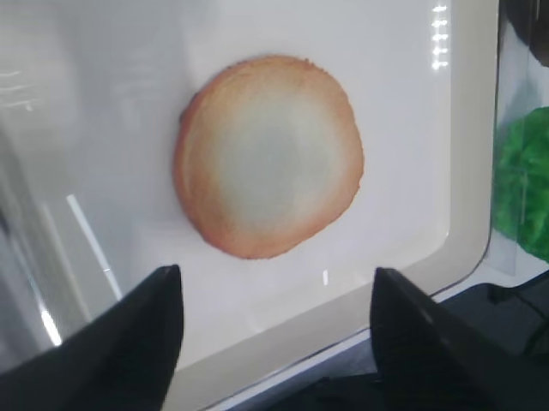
**Say the depth of the surface at (147, 247).
Options: 4.1 centimeters | 42.5 centimeters | 9.0 centimeters | 19.5 centimeters**
19.5 centimeters

**Say the depth of the surface at (485, 164).
Options: 46.7 centimeters | 25.6 centimeters**
25.6 centimeters

**Say the depth of the surface at (64, 276).
Options: 8.5 centimeters | 18.3 centimeters**
18.3 centimeters

**Say the depth of the surface at (131, 350).
Options: 8.3 centimeters | 4.3 centimeters**
8.3 centimeters

**Say the depth of the surface at (200, 130).
Options: 17.5 centimeters | 11.0 centimeters**
17.5 centimeters

**Say the depth of the surface at (41, 236).
Options: 10.1 centimeters | 17.3 centimeters | 51.4 centimeters | 29.8 centimeters**
17.3 centimeters

